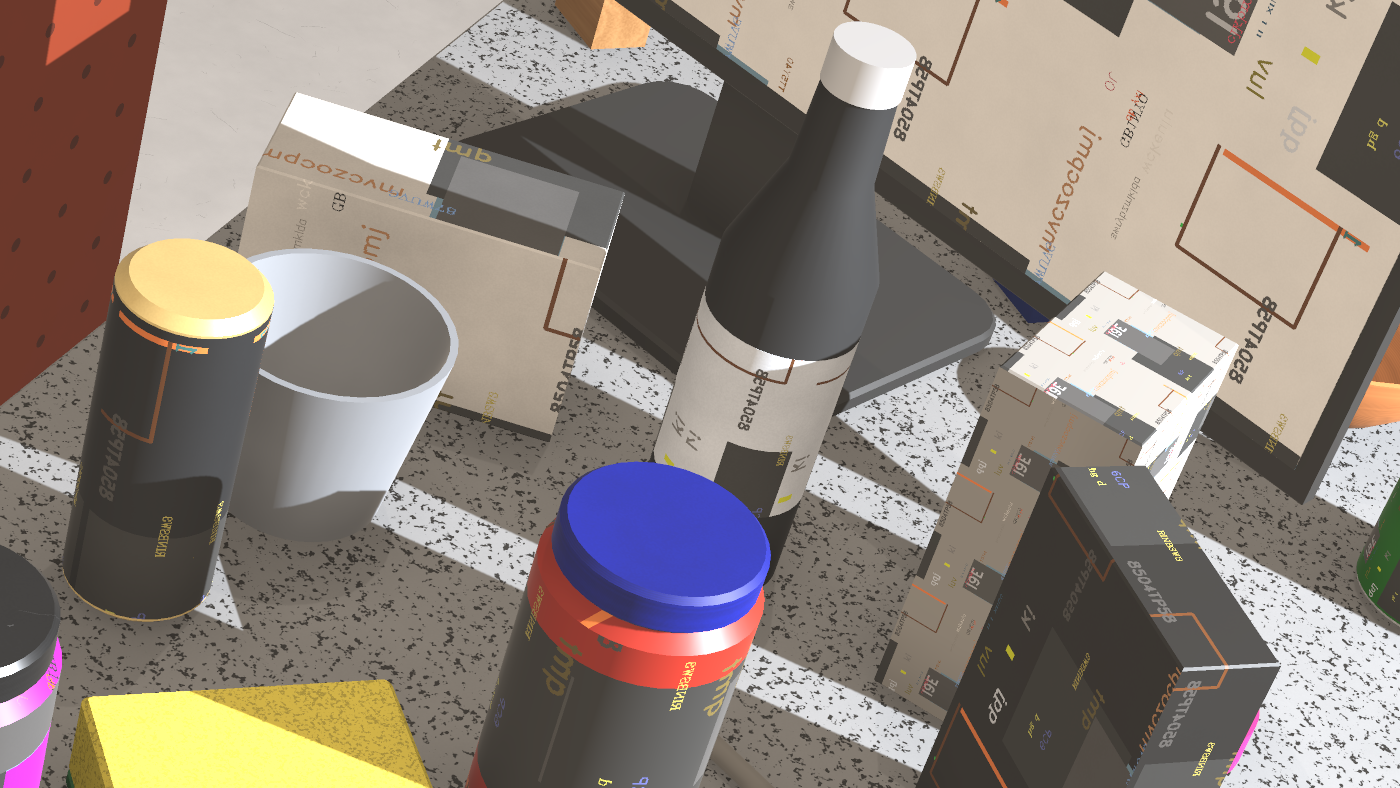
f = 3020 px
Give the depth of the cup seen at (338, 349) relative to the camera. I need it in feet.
About 3.8 feet.

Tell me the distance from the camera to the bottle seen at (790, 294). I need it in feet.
Close to 3.5 feet.

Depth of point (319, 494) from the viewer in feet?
About 3.6 feet.

